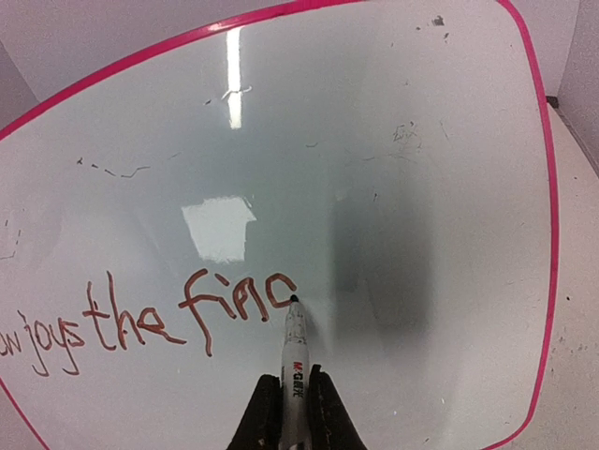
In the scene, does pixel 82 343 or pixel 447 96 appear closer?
pixel 447 96

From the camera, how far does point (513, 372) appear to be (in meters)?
0.156

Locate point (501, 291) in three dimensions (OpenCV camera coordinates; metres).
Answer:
(0.109, 0.033, 0.143)

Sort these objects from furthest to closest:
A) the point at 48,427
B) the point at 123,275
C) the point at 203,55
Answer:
the point at 48,427 > the point at 123,275 > the point at 203,55

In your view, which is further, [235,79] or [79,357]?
[79,357]

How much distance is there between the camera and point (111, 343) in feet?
0.495

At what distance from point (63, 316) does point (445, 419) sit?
9.44 inches

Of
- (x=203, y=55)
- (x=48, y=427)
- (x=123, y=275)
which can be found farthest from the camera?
(x=48, y=427)

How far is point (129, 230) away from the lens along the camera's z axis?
0.135m

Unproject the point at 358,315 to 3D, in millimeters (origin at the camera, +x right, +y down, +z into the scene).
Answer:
(31, 41, 145)

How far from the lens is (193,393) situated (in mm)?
158

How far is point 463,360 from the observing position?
0.153m

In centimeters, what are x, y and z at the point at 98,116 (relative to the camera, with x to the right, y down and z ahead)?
(-8.9, -5.1, 12.4)

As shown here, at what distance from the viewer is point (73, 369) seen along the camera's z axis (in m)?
0.157

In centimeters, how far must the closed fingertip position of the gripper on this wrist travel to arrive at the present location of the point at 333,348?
5.9

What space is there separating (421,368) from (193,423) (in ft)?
0.449

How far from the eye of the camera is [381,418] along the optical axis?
0.163 metres

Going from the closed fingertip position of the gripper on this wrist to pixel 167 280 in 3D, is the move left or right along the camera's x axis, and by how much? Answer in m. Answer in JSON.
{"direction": "left", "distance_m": 0.061}

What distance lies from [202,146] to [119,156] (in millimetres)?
40

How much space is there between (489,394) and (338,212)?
0.514 ft

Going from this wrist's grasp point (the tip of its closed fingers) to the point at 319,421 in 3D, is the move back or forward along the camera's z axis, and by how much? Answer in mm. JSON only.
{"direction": "back", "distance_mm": 26}

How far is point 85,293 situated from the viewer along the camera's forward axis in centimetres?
14.4

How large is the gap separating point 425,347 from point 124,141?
0.176 meters

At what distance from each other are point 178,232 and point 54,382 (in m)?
0.154

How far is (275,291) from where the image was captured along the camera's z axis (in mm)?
142

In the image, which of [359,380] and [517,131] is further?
[359,380]

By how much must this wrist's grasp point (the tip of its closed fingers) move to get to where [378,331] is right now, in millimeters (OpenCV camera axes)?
(39, -1, 54)
